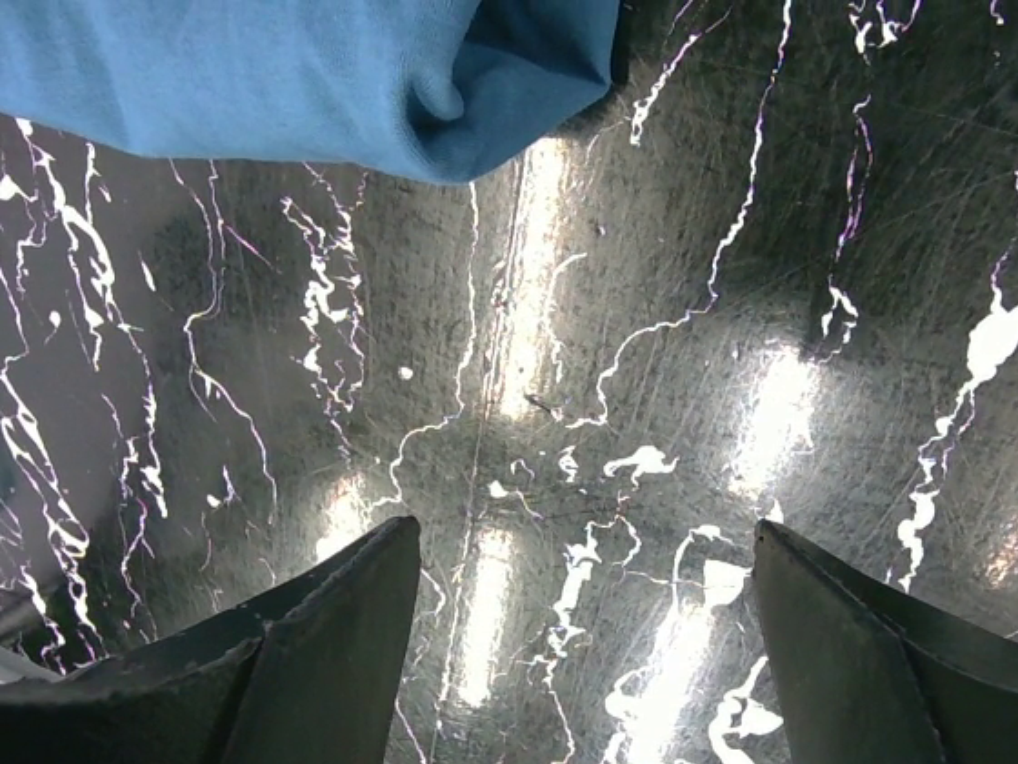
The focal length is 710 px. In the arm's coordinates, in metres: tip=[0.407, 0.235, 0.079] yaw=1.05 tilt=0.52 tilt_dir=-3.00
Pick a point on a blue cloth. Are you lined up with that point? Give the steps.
Blue cloth: pixel (419, 90)
Spot straight below the gripper: (660, 409)
Offset right in the image ≈ -0.034 m
Offset up in the image ≈ 0.084 m
Image right, in the arm's axes = (cos(yaw), sin(yaw)) = (cos(1.05), sin(1.05)) = (0.498, 0.867)
Image up, in the arm's axes = (-sin(yaw), cos(yaw)) = (-0.867, 0.498)
Move = offset right × image right + offset up × image up = -0.034 × (0.498, 0.867) + 0.084 × (-0.867, 0.498) = (-0.090, 0.012) m
New position = tip + move = (0.407, 0.235) + (-0.090, 0.012) = (0.317, 0.247) m
Length of the move = √((-0.090)² + 0.012²) = 0.091 m
Lined up (within 0.02 m)? 0.091 ≥ 0.02, so no
